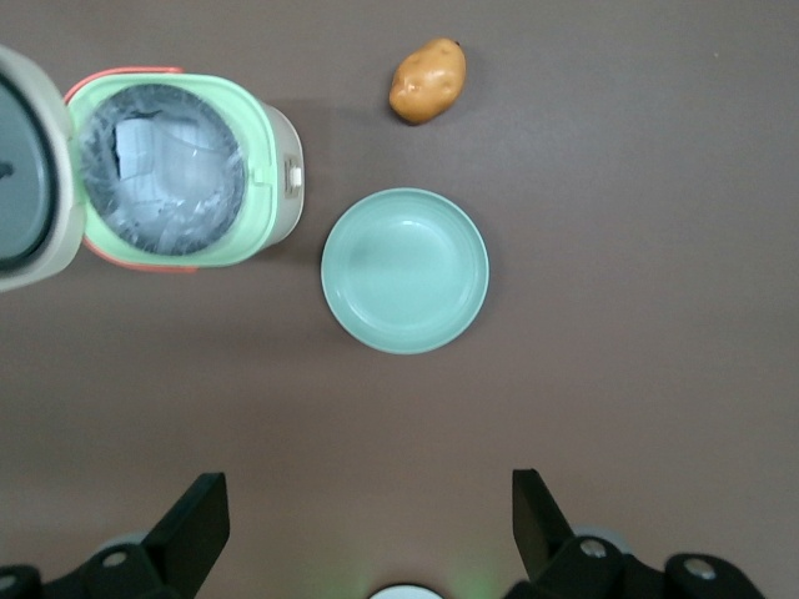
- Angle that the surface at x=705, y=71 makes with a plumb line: 90°
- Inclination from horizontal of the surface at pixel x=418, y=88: 9°
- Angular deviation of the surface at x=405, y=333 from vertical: 67°
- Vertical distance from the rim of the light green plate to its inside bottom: 1.7 cm
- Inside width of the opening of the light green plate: 18.6 cm
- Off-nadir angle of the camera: 13°
